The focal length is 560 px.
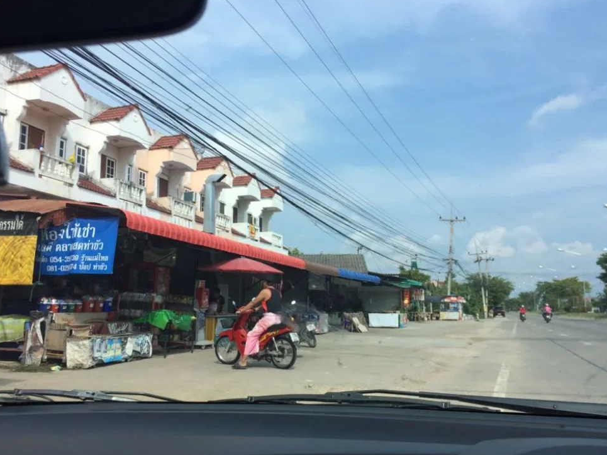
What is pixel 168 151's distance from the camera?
24.6 metres

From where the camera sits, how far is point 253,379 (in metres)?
9.36

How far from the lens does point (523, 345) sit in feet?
58.4

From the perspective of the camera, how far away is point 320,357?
42.5 feet

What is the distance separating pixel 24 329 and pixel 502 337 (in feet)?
58.9

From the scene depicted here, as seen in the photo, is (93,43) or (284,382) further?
(284,382)

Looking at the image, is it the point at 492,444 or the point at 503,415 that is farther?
the point at 503,415

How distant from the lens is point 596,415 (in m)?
3.34

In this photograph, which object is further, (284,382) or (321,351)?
(321,351)

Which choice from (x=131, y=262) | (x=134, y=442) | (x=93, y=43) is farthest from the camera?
(x=131, y=262)

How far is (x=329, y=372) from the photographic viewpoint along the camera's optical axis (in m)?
10.4

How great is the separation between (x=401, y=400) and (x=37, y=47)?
3090 millimetres

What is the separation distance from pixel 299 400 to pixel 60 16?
299cm

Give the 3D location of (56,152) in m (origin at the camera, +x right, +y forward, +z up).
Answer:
(-8.16, 18.49, 2.48)

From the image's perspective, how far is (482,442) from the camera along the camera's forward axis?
269 cm

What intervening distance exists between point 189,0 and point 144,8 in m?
0.18

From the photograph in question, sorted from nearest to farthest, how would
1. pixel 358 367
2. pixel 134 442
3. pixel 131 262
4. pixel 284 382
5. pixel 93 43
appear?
pixel 93 43 < pixel 134 442 < pixel 284 382 < pixel 358 367 < pixel 131 262

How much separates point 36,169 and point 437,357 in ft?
40.8

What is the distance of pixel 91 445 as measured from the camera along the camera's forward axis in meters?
2.94

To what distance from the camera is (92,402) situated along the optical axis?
4079 millimetres

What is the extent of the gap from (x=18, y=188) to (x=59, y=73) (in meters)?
4.41

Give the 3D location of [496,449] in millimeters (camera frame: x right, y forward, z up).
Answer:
(890, 2575, -1025)

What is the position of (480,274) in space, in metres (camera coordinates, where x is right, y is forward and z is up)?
(24.21, 76.26, -6.40)
